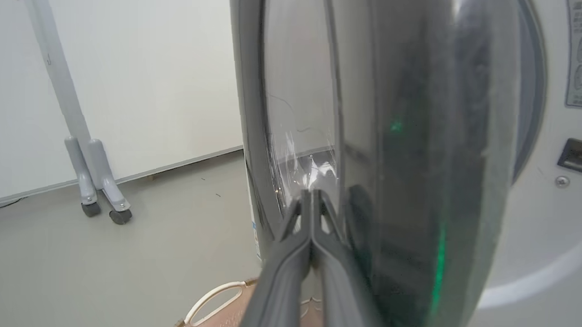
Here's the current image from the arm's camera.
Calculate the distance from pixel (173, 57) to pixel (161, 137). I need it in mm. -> It's about 279 mm.
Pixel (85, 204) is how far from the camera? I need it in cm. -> 93.2 cm.
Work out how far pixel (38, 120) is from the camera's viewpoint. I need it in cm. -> Around 89.4 cm.
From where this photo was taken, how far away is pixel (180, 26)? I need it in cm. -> Approximately 100.8 cm.
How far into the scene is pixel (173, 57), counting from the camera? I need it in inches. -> Somewhere near 40.0 in.
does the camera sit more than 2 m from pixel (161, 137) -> No
